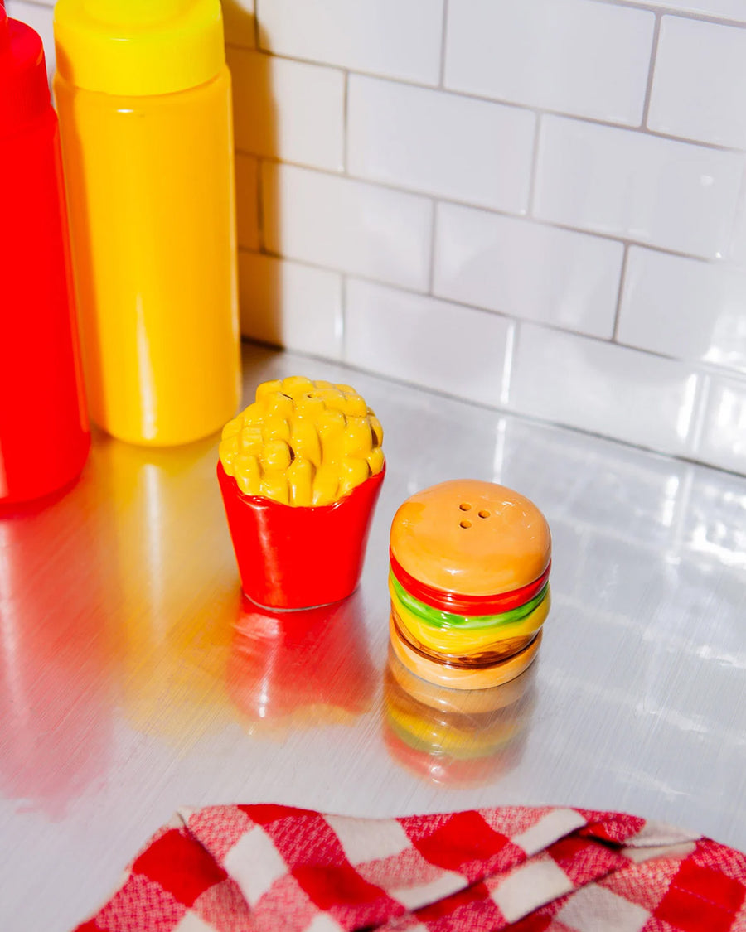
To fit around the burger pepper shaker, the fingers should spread 5.0 centimetres.
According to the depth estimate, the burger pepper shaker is 57.8 centimetres from the camera.
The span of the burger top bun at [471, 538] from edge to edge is 5.1 centimetres.
